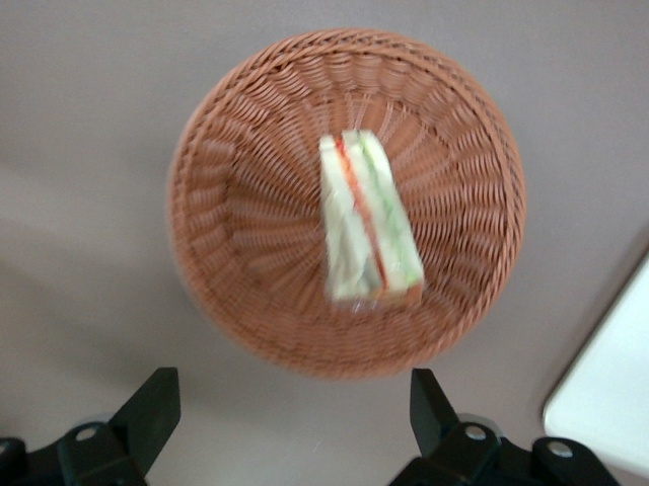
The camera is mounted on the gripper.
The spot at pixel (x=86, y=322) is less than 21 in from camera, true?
yes
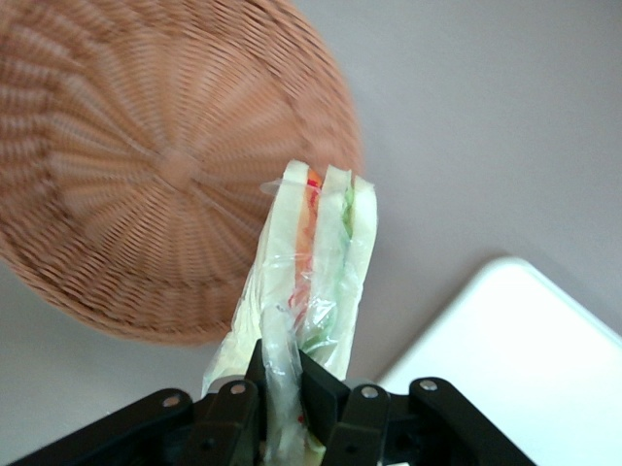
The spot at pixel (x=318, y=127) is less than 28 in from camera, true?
yes
